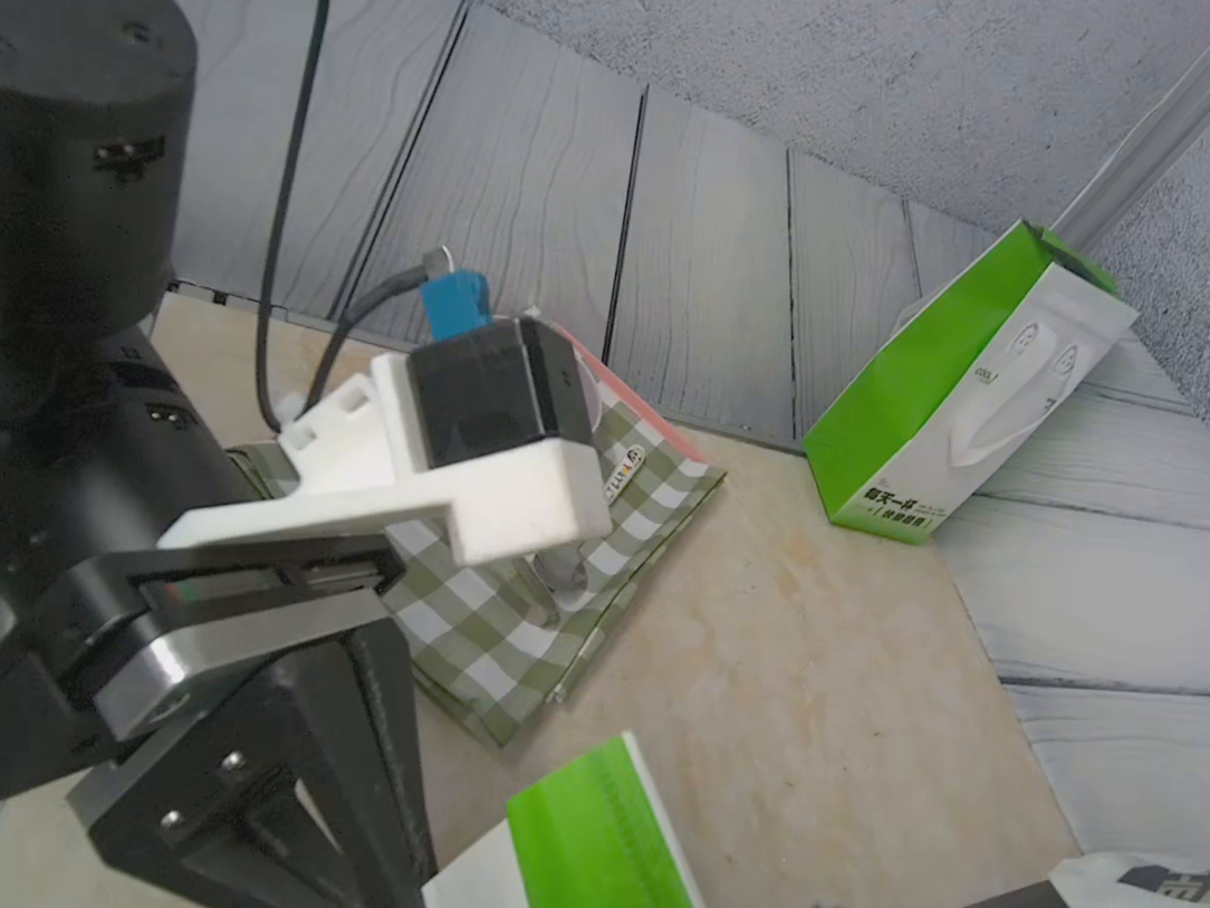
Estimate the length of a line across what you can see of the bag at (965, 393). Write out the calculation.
Real size ~ 13.3 cm
Opposite edges: (898, 329), (1018, 444)
Size in the image = sqrt((1018 - 898)**2 + (444 - 329)**2) = 166 px
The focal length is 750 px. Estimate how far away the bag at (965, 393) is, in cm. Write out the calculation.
Distance from the camera = focal length * real size / size in the image = 750 * 13.3 / 166 = 60.1 cm
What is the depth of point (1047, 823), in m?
0.58
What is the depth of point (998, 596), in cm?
70.6
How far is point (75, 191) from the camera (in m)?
0.14
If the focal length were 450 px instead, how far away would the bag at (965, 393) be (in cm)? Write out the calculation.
Distance from the camera = focal length * real size / size in the image = 450 * 13.3 / 166 = 36.1 cm
